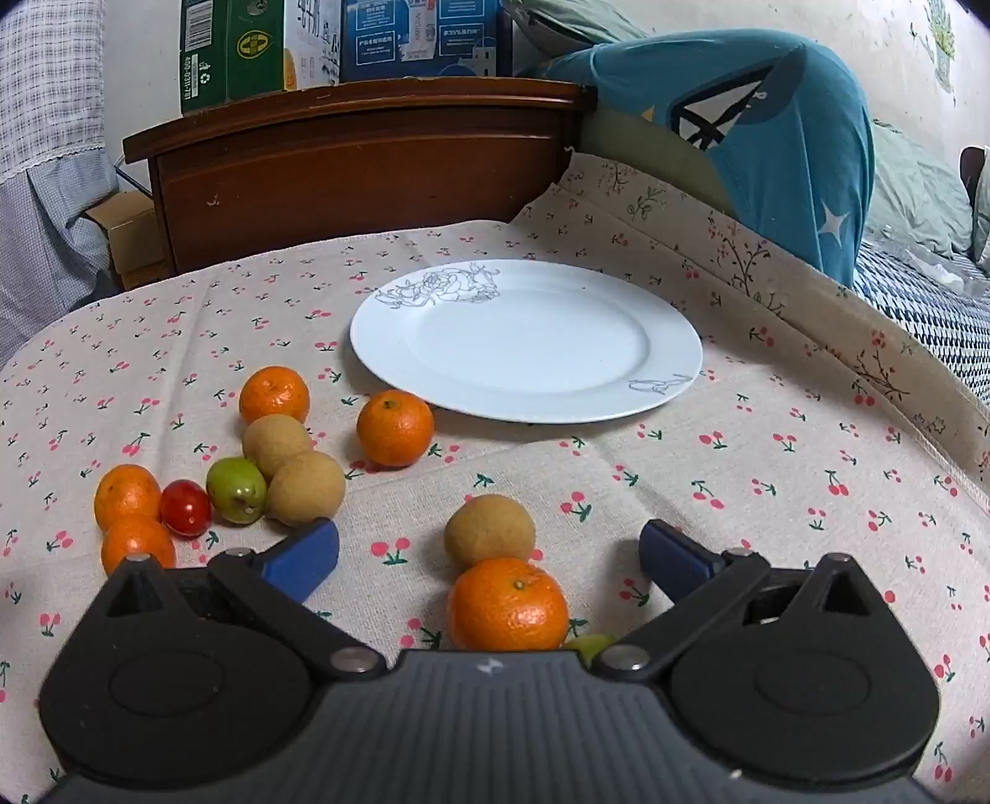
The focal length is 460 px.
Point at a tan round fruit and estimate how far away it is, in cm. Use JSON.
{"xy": [488, 531], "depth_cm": 13.3}
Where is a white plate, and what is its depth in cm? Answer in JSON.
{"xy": [526, 341], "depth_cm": 26.0}
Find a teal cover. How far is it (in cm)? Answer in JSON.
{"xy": [773, 124], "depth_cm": 19.8}
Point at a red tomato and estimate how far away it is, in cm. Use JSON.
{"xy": [185, 506], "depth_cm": 13.7}
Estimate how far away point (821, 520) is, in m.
0.153
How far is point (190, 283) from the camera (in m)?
0.340
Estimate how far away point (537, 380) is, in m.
0.228
